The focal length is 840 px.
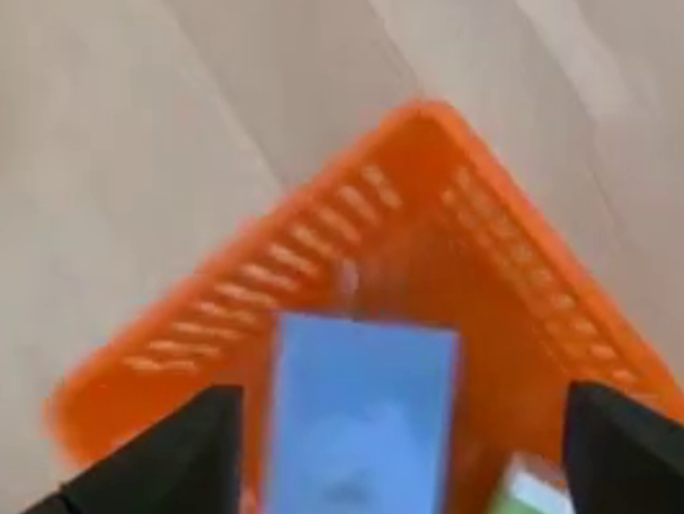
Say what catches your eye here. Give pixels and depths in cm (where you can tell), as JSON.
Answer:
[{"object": "light blue block", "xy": [362, 432], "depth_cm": 20.0}, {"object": "basket", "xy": [184, 378]}]

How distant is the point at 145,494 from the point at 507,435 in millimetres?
168

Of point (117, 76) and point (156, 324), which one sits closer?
point (156, 324)

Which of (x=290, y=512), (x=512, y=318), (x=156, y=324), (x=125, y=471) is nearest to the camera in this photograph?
(x=125, y=471)

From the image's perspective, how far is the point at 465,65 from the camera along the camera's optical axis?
0.756 ft

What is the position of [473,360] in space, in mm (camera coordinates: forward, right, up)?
(229, 36, -28)

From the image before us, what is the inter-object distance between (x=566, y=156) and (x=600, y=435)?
14.5cm

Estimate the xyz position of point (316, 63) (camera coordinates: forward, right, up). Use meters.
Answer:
(0.235, -0.007, 0.054)

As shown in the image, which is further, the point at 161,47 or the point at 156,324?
the point at 161,47

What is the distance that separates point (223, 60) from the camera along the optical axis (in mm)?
238

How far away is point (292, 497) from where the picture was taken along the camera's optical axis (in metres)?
0.202

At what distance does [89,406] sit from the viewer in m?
0.188

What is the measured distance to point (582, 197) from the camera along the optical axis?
227 millimetres

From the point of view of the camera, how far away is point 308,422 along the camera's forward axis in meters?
0.201

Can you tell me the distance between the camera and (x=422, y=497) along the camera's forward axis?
0.199 metres

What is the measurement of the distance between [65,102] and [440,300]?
0.122m

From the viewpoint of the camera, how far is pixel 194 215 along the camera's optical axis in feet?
0.784

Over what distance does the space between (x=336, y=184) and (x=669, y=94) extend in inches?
4.04
